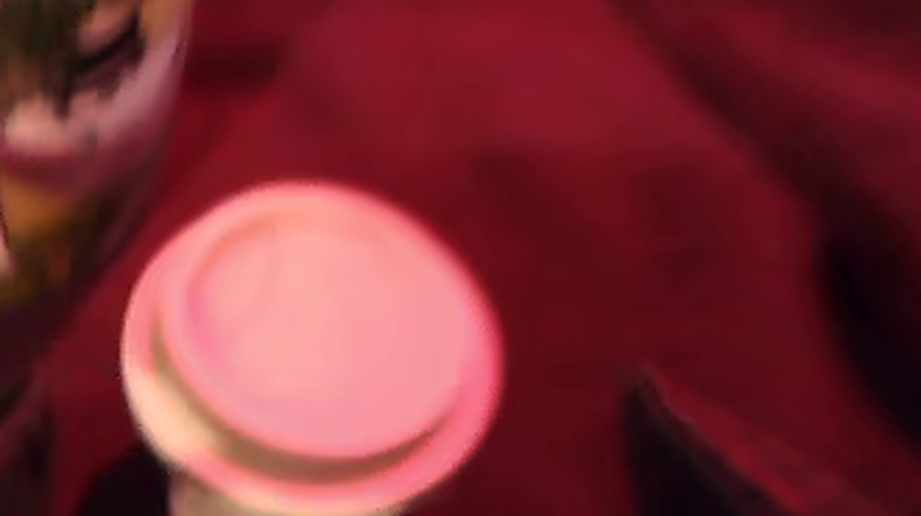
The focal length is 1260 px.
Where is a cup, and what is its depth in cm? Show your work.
Position in the image: (311, 341)
Endpoints: (154, 262), (417, 500)
Size in pixels = sqrt((417 - 154)^2 + (500 - 262)^2) = 355 px
Actual size ≈ 3.5 cm
Depth = focal length * actual size / size in pixels = 1260 * 3.5 / 355 = 12.4 cm
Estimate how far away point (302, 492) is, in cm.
11.3
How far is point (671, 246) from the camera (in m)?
0.18
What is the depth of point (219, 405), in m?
0.11
